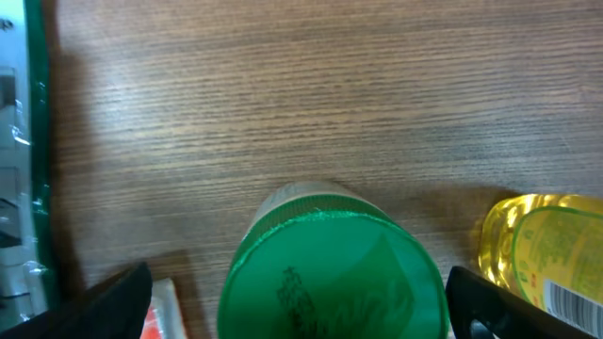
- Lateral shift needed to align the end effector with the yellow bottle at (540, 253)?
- right 10.6cm
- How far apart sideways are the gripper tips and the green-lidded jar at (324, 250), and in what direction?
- right 0.7cm
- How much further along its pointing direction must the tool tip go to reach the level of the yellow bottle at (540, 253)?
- 3.4cm
